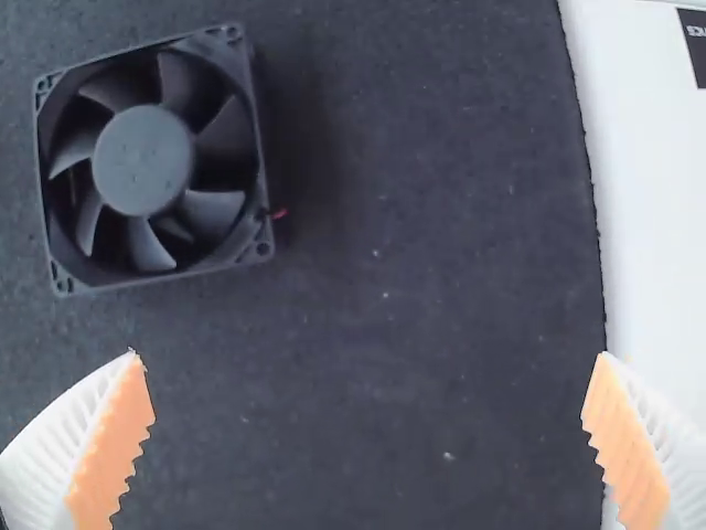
<question>I'd like the distance from the camera to the surface at [457, 436]. Give it in m. No need to be exact.</question>
<answer>~0.27 m</answer>
<question>I'd like the distance from the camera to the cooling fan near [153, 160]. Give it in m. No need to be exact.</question>
<answer>~0.22 m</answer>
<question>I'd like the distance from the camera to the surface at [72, 308]. Give it in m. No need to be exact.</question>
<answer>~0.25 m</answer>
<question>I'd like the distance from the camera to the surface at [254, 34]. Give it in m. No need to be exact.</question>
<answer>~0.24 m</answer>
<question>I'd like the distance from the camera to the surface at [231, 91]. Give it in m. No need to be exact.</question>
<answer>~0.22 m</answer>
<question>I'd like the distance from the camera to the surface at [392, 464]. Give it in m. No need to be exact.</question>
<answer>~0.27 m</answer>
